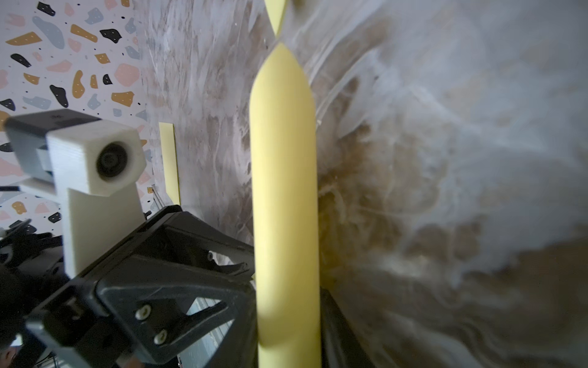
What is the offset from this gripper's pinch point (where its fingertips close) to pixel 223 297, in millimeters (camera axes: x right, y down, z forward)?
(-39, 11, 24)

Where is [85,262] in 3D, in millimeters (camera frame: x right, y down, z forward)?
(-122, 44, 122)

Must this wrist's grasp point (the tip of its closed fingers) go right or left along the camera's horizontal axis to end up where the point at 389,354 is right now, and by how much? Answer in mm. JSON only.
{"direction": "right", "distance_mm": 38}

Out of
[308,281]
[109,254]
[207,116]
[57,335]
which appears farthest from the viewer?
[207,116]

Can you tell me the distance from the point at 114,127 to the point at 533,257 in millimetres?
181

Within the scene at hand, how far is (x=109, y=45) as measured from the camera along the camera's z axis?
1.849 feet

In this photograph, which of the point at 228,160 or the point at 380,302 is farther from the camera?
the point at 228,160

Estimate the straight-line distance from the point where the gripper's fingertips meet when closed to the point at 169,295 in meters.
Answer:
0.073

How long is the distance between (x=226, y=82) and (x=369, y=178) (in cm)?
13.7

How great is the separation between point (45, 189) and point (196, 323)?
0.350ft

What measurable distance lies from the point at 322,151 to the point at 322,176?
0.011m

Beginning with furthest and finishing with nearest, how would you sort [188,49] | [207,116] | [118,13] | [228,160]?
[118,13] > [188,49] > [207,116] > [228,160]

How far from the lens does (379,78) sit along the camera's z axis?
70mm

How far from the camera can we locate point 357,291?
0.288 ft

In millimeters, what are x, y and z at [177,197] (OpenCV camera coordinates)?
(-203, 24, 370)

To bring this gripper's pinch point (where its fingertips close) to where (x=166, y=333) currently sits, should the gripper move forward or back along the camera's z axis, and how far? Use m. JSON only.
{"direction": "forward", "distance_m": 0.037}

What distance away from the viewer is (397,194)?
0.070 m

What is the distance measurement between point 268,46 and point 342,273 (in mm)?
118

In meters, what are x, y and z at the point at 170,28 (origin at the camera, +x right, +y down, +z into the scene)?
(-0.161, -0.193, 0.276)

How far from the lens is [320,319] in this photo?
3.06 inches

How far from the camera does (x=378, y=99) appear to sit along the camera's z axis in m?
0.072

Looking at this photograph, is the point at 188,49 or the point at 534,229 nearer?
the point at 534,229

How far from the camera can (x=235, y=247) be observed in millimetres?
142

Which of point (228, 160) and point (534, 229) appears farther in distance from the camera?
point (228, 160)

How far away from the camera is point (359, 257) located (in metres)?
0.085

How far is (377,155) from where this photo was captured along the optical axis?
7.4cm
